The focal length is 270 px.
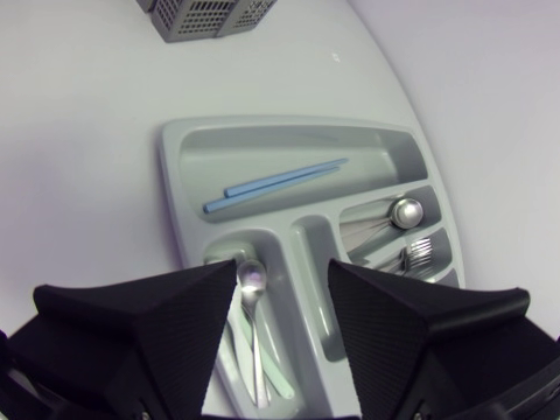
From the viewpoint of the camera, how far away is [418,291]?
0.208 ft

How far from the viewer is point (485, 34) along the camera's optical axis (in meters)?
0.368

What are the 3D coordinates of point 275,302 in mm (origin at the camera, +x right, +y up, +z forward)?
(-3, -70, 192)

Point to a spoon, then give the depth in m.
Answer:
(253, 280), 0.196 m

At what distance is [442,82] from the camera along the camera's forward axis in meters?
0.499

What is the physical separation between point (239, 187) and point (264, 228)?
0.054 meters

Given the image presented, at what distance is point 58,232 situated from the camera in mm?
136

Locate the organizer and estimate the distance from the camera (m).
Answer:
(186,139), 0.181 m

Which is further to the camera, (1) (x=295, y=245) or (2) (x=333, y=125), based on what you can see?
(2) (x=333, y=125)

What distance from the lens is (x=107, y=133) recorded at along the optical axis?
173 millimetres

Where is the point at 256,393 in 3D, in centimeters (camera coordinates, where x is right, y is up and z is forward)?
(-2.0, -15.0, 17.8)

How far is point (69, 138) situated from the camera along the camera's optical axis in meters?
0.153

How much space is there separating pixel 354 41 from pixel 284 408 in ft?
2.177

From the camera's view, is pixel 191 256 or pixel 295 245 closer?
pixel 191 256

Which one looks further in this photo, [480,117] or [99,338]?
[480,117]

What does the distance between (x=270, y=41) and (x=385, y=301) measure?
37.0 cm

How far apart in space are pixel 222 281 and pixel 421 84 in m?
0.672

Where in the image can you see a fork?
(419, 252)

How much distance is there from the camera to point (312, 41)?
1.271 ft

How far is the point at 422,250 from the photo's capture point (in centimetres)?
34.2
